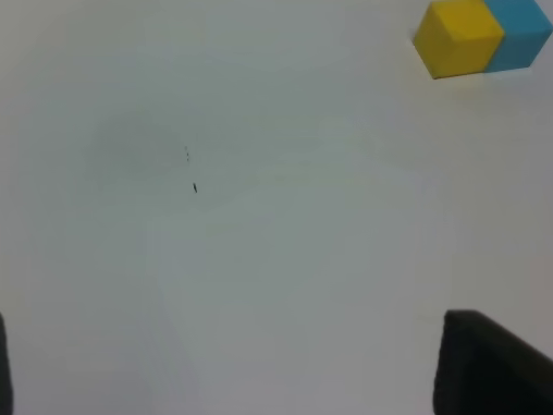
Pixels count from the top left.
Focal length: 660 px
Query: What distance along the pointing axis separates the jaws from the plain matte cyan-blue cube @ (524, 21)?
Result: About 0.355 metres.
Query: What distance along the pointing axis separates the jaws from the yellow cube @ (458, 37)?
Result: About 0.340 metres.
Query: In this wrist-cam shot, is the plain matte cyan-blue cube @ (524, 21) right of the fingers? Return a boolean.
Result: True
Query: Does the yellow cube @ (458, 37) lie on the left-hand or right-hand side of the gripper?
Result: Right.
